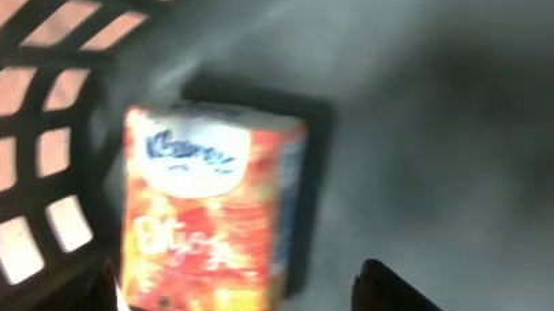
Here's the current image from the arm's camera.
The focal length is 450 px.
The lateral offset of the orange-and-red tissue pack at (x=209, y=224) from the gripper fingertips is 0.6 cm left.
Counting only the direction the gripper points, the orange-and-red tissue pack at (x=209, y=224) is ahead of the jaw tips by 3.6 cm.
